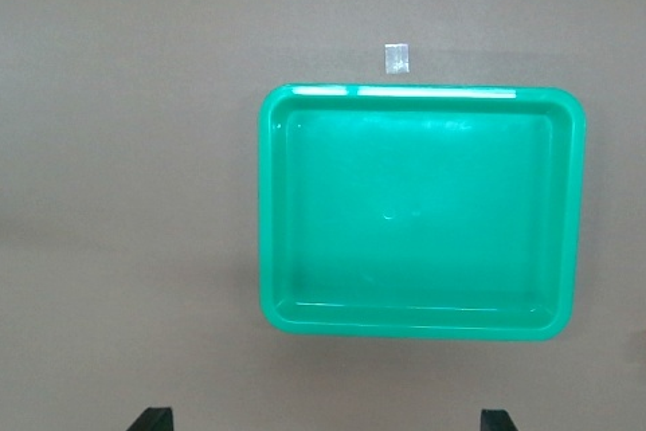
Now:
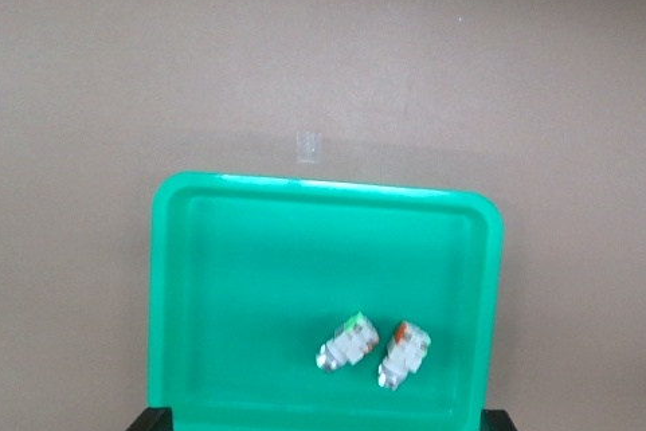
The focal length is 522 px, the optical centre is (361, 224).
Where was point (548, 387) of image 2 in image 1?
[634, 280]
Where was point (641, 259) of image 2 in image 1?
out of view
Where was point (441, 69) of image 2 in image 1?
out of view
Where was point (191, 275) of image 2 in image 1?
[292, 184]
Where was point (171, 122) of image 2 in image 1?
[270, 42]
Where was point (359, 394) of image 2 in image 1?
[449, 290]
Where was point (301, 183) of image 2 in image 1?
[391, 90]
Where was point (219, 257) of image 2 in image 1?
[317, 166]
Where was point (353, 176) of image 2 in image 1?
[440, 82]
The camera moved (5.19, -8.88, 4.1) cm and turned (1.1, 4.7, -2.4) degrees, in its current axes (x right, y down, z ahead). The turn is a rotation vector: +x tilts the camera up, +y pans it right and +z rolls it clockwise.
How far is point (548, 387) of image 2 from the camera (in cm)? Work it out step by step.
Match in image 1: (634, 280)
Lens distortion: small
With the camera's turn undone = (634, 280) rotated by (-1.1, -4.7, 2.4) degrees = (580, 298)
Parallax in y = 298 - 387 = -89 px
Pixels from centre = 298 - 224 = 74 px
Depth = (focal length · move down - pixels from centre · move ahead) / parallax = (522 · (-8.88) - 74 · 4.1) / (-89) = (-4635.36 - 303.4) / (-89) = -4938.76 / (-89) = 55.5 cm
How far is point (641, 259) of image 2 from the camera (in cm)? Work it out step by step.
Match in image 1: out of view, so can't triangulate
Depth ≈ 53.9 cm
